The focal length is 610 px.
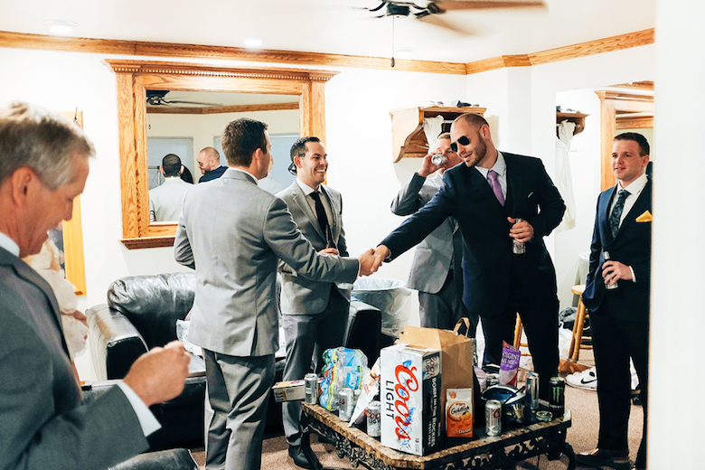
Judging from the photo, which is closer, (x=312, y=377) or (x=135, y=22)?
(x=312, y=377)

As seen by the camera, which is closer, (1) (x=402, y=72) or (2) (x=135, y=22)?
(2) (x=135, y=22)

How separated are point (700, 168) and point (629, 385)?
2553mm

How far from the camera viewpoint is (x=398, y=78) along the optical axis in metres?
5.07

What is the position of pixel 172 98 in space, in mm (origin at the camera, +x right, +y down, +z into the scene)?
(-1263, -959, 4285)

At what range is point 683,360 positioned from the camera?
0.58 m

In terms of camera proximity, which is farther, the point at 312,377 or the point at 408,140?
the point at 408,140

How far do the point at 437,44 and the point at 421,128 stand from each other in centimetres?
73

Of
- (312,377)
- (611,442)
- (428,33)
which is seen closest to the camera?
(312,377)

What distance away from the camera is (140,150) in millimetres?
4176

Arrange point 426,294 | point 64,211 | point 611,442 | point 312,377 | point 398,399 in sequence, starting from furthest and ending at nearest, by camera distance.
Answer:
point 426,294, point 611,442, point 312,377, point 398,399, point 64,211

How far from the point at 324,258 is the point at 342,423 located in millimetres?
636

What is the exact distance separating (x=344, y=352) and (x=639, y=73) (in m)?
3.18

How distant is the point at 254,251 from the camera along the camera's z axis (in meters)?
2.25

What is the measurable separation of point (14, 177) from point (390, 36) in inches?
139

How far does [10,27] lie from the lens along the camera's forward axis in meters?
3.69

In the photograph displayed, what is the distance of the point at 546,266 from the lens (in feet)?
8.96

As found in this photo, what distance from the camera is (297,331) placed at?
118 inches

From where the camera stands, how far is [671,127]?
1.90ft

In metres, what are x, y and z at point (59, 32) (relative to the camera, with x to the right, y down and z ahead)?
(-1.81, -1.25, 3.78)

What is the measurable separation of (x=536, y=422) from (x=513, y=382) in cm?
23

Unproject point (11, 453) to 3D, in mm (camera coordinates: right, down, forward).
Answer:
(-494, 316, 885)

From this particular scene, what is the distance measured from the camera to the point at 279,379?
11.2 feet
